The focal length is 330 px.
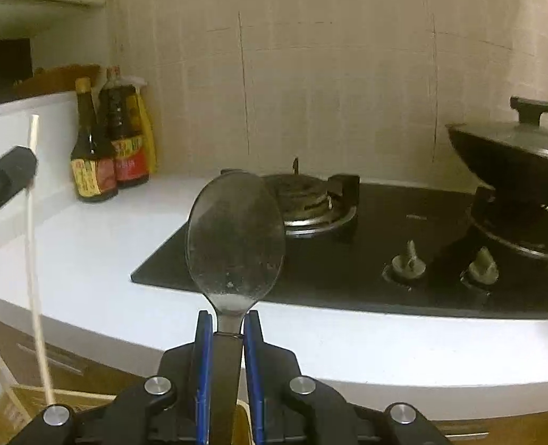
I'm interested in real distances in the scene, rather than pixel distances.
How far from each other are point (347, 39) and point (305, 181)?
0.377 meters

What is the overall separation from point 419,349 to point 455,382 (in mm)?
48

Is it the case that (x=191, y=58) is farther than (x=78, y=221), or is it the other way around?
(x=191, y=58)

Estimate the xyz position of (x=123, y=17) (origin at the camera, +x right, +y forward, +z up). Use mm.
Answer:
(-381, 689, 568)

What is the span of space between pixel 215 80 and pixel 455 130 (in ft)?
1.797

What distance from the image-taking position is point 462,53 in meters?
0.594

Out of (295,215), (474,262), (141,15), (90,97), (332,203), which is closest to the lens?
(474,262)

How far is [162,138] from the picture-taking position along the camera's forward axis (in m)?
0.816

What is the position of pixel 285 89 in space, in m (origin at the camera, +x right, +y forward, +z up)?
(0.034, 0.717, 0.308)

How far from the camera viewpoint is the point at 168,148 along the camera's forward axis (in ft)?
2.707

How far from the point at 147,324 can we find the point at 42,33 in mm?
1006

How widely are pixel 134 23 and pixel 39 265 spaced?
67.5 cm

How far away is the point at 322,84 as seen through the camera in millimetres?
698

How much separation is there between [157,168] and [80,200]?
24.2 cm

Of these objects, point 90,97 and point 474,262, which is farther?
point 90,97

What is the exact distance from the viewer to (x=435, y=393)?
0.217m

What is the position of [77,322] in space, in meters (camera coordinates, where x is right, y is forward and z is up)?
(-0.198, 0.278, -0.101)

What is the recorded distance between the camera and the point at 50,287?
1.101ft

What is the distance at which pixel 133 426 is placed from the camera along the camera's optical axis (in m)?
0.057

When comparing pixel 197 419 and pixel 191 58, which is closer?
pixel 197 419

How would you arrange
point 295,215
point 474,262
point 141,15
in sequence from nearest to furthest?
point 474,262, point 295,215, point 141,15

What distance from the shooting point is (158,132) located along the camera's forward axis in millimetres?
811

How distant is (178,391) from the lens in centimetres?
7.4
